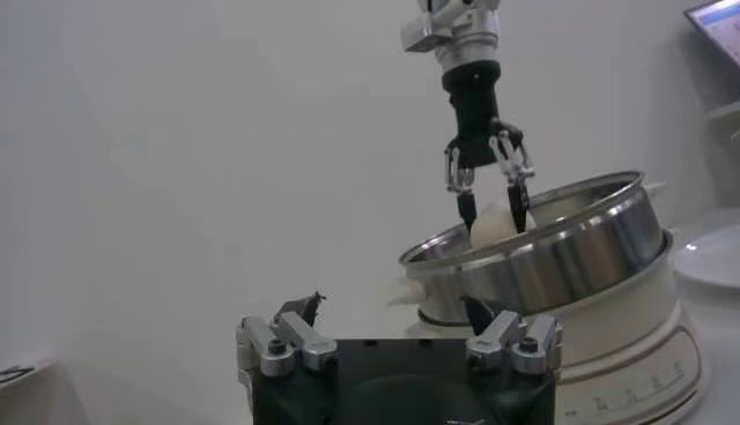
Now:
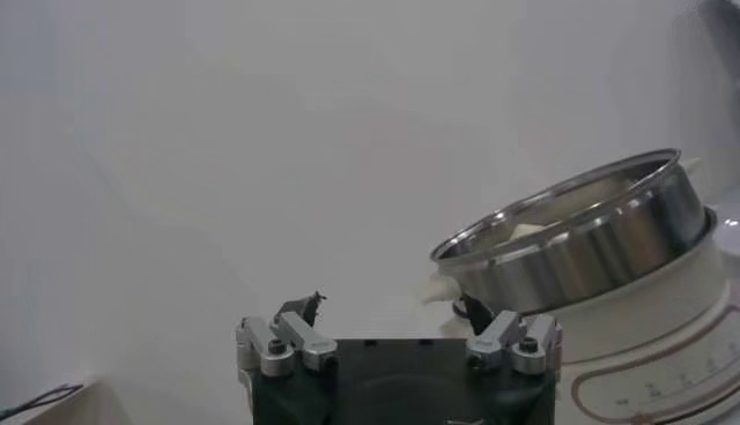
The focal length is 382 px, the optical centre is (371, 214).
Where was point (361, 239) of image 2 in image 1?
[336, 238]
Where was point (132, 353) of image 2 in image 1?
[91, 338]
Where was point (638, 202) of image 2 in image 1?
[601, 219]
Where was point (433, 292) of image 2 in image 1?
[397, 295]
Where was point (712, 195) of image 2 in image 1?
[674, 220]
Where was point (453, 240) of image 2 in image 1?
[424, 245]
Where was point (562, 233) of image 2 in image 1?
[527, 244]
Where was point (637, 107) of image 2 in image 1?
[615, 130]
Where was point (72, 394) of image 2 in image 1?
[21, 376]
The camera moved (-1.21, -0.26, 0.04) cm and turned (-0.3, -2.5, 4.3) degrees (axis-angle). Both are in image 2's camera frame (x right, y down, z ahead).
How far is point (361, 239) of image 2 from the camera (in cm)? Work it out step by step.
In image 1: (336, 238)
Lens distortion: small
With the camera's turn undone = (336, 238) rotated by (0.3, 2.5, -4.3) degrees = (355, 238)
Shift in x = 355 - 361 = -6 px, too small to triangulate
Depth ≈ 75.9 cm
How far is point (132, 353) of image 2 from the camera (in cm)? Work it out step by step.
In image 1: (91, 338)
Lens distortion: small
With the camera's turn undone = (91, 338) rotated by (0.3, 2.5, -4.3) degrees = (126, 352)
Shift in x = 126 - 132 = -6 px, too small to triangulate
Depth ≈ 70.1 cm
